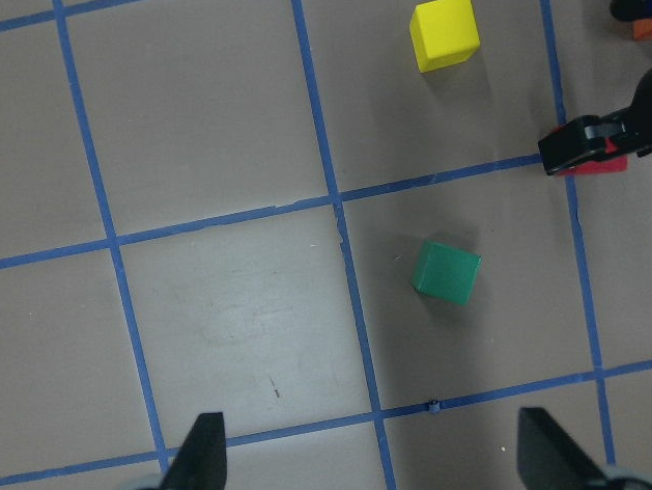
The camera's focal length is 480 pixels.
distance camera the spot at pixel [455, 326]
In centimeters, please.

50.6 cm

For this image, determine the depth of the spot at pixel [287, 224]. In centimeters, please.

50.1 cm

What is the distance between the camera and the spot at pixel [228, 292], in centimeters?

50.8 cm

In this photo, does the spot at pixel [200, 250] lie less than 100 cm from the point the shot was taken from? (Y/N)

Y

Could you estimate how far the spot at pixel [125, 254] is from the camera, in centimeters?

50.7 cm

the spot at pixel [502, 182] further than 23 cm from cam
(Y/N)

Y

